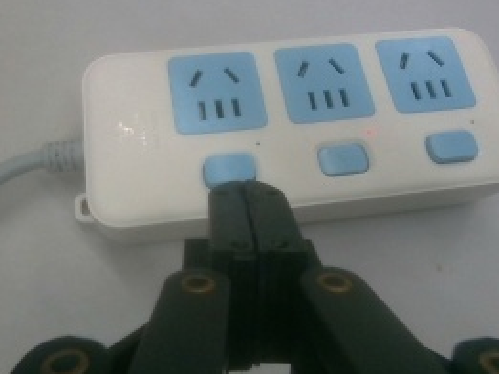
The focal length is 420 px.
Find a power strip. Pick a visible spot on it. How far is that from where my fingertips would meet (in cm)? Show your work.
Where the fingertips would meet: at (238, 211), depth ≈ 11.2 cm
Power strip: at (366, 121), depth ≈ 15.6 cm
Ahead = object depth - fingertip depth = 15.6 - 11.2 = 4.4 cm
Right of the fingertips ≈ 5.1 cm
Down from the fingertips ≈ -3.1 cm
Distance = √(ahead² + right² + down²) = √(4.4² + 5.1² + (-3.1)²) = 7.4 cm
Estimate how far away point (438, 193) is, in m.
0.153
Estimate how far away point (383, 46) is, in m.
0.167
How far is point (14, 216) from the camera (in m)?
0.168
